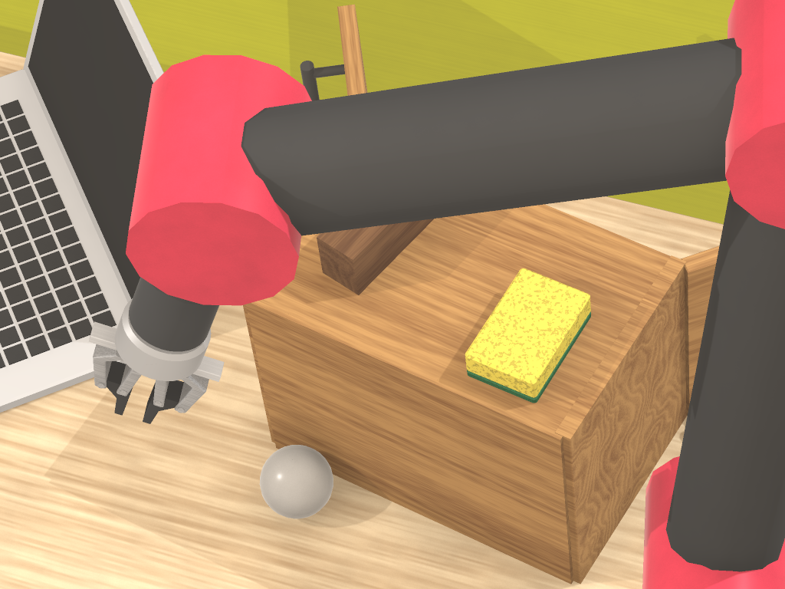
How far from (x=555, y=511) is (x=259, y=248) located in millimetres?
512

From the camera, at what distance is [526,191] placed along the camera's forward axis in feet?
5.654

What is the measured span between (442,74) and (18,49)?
472 millimetres

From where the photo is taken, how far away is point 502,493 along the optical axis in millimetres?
2246

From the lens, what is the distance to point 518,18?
2689mm

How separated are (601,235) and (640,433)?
0.516ft

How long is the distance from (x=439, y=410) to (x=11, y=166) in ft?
1.795

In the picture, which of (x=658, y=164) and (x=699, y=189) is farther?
(x=699, y=189)

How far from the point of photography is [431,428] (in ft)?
7.309

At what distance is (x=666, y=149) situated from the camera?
66.03 inches

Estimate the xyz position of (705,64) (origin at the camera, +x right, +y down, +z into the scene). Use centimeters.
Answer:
(17.2, -12.7, 167.1)

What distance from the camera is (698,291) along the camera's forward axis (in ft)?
7.341

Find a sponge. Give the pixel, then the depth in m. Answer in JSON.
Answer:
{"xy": [528, 335], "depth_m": 2.160}

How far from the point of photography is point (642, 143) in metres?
1.681

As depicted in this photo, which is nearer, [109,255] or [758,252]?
[758,252]

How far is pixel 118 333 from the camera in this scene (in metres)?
1.923

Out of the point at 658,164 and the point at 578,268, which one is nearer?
the point at 658,164

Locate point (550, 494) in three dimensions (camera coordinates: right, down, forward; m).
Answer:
(0.115, 0.145, 2.206)
